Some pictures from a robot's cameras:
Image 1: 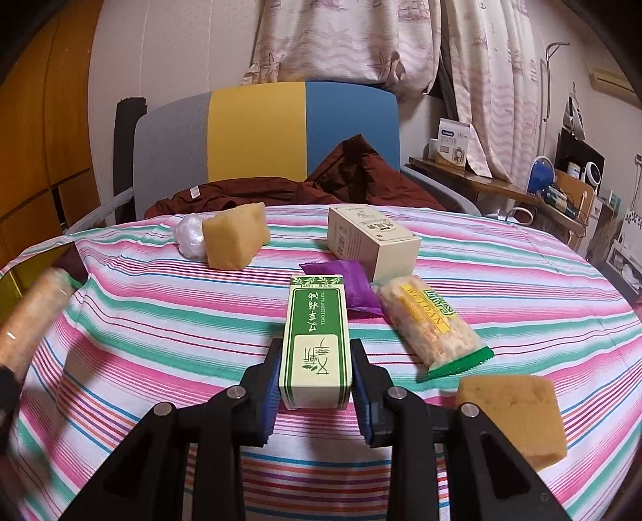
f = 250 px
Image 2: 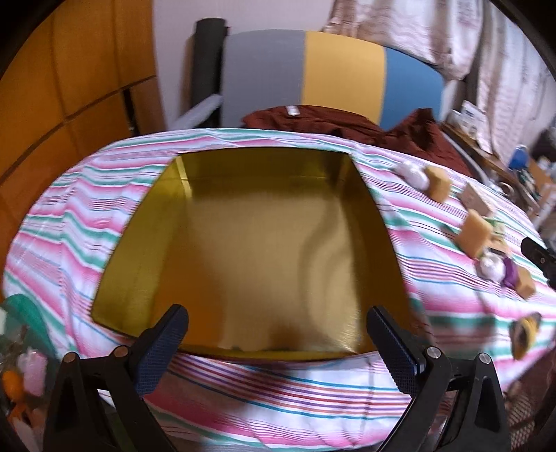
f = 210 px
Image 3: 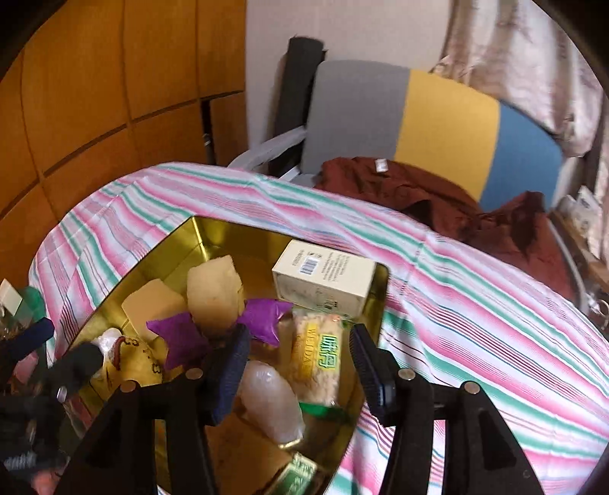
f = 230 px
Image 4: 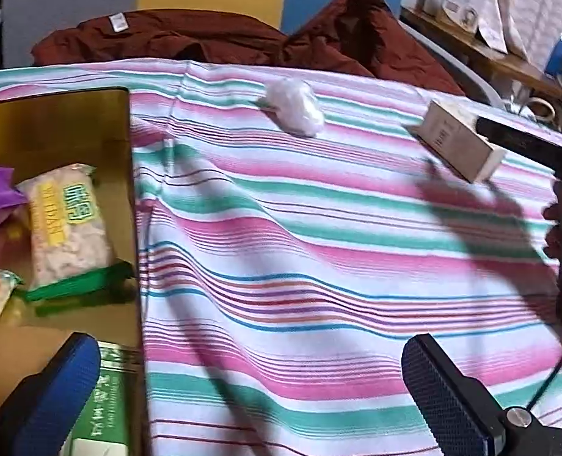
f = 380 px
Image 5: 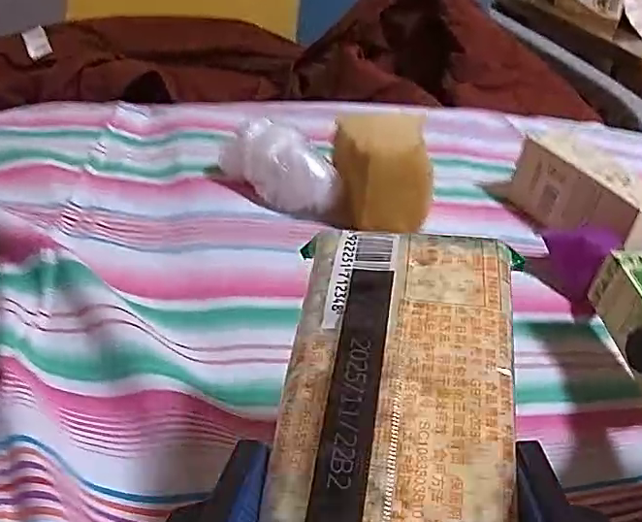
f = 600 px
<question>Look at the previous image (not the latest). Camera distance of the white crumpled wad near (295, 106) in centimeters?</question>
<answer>33.2</answer>
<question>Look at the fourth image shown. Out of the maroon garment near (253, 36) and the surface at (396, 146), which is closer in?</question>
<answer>surface at (396, 146)</answer>
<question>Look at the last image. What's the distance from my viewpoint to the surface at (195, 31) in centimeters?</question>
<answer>84.4</answer>
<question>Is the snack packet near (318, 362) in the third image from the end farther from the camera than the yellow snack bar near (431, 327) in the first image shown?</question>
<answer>yes</answer>
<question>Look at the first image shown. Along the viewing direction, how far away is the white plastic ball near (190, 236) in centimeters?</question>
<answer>23.8</answer>
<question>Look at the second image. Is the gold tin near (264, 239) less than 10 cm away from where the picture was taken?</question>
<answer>no</answer>
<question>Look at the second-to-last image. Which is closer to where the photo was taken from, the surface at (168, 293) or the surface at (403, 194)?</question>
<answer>surface at (168, 293)</answer>
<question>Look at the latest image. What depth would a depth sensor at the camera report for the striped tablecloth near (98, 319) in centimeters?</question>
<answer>22.7</answer>
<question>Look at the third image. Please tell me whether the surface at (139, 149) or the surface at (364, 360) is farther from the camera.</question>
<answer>surface at (139, 149)</answer>
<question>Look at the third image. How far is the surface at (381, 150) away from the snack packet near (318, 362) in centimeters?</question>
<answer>81.3</answer>
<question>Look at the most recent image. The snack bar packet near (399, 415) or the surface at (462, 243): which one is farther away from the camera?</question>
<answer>surface at (462, 243)</answer>
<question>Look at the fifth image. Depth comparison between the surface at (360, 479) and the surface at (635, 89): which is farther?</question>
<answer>surface at (635, 89)</answer>
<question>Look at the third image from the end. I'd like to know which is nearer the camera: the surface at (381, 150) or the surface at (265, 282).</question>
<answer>surface at (265, 282)</answer>
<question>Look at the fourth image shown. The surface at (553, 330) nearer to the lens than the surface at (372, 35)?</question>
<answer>yes</answer>
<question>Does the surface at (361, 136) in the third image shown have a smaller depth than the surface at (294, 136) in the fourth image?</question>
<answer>no</answer>
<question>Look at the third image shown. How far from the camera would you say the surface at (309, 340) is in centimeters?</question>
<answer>19.7</answer>
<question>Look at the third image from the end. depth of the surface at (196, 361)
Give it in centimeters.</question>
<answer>18.2</answer>
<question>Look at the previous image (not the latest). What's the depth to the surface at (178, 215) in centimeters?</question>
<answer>23.7</answer>
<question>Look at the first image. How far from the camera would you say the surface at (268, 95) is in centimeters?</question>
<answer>71.8</answer>
